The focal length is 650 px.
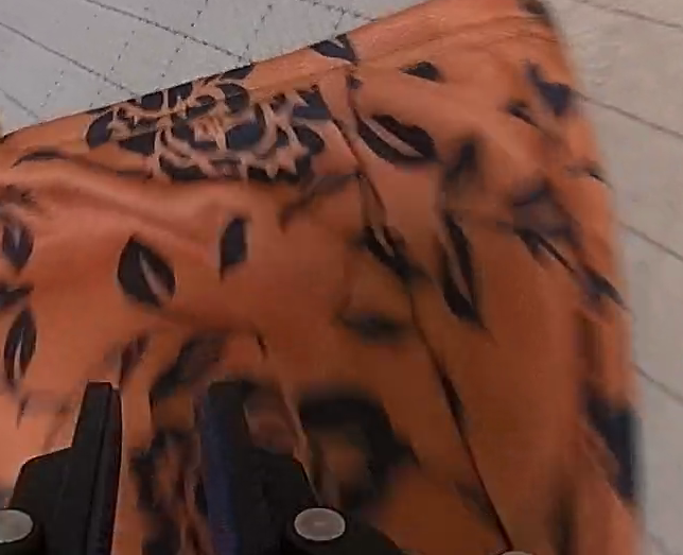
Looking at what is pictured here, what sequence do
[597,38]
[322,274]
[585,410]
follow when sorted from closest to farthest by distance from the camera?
1. [585,410]
2. [322,274]
3. [597,38]

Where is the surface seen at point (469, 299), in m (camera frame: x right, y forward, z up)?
(0.030, 0.149, -0.005)

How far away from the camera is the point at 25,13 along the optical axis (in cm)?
33.3

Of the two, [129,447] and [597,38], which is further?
[597,38]

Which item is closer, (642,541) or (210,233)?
(642,541)

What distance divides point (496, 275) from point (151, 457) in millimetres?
98

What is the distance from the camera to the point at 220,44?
26.0 centimetres

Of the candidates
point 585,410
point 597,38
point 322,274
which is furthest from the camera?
point 597,38

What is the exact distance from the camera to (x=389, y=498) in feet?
0.44

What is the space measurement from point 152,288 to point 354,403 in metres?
0.08

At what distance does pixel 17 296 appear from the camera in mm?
201

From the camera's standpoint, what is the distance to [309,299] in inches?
6.41

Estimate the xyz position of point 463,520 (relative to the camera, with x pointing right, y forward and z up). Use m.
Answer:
(0.028, 0.129, -0.050)

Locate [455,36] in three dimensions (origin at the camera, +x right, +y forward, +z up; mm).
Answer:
(34, 172, 65)

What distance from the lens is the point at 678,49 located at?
18.2 centimetres

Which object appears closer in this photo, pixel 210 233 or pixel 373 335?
pixel 373 335

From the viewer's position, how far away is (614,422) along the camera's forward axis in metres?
0.14

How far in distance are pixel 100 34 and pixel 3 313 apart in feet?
0.55

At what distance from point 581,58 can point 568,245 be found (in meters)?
0.08

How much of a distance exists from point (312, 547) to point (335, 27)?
0.21 m

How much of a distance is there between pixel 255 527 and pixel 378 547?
0.055 ft

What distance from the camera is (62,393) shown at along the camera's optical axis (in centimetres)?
18.3

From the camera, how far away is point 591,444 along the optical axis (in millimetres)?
138
